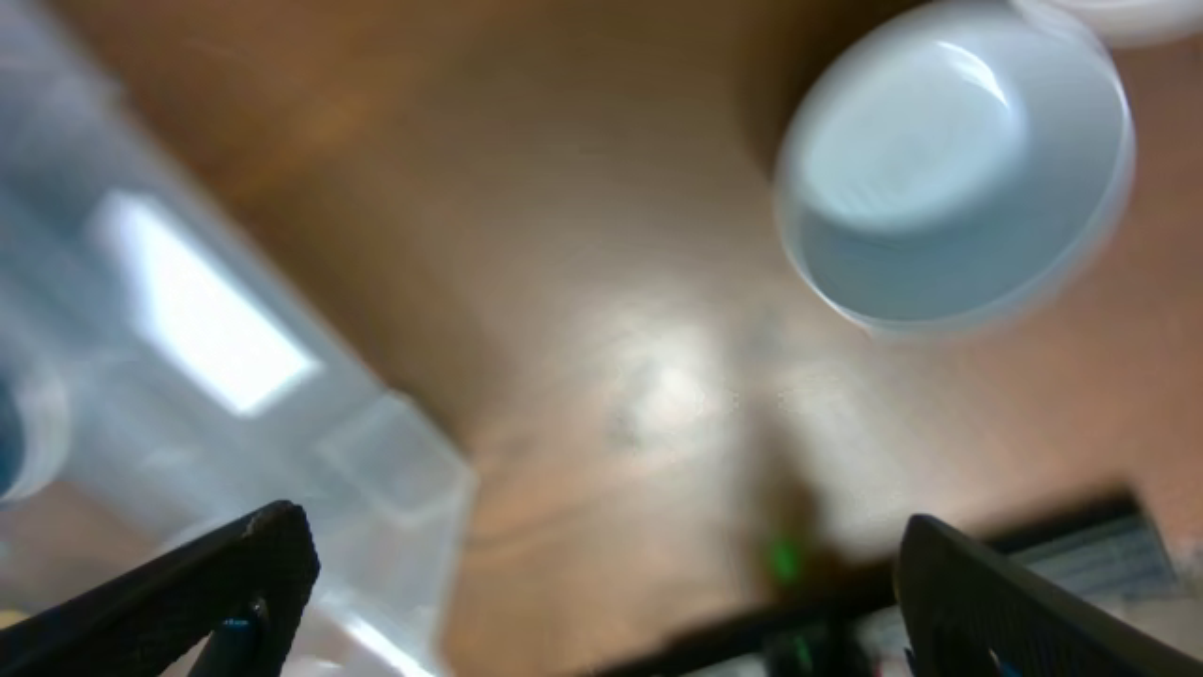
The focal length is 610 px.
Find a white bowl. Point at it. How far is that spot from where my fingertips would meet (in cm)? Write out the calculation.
Where the fingertips would meet: pixel (594, 560), depth ≈ 9.5 cm
White bowl: pixel (959, 151), depth ≈ 25.6 cm
Ahead = object depth − fingertip depth = 25.6 − 9.5 = 16.1 cm
Right of the fingertips ≈ 15.4 cm
Down from the fingertips ≈ -11.3 cm
Distance = √(ahead² + right² + down²) = √(16.1² + 15.4² + (-11.3)²) = 25.0 cm
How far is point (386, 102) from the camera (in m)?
0.27
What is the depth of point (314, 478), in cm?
37.8
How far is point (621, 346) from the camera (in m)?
0.32
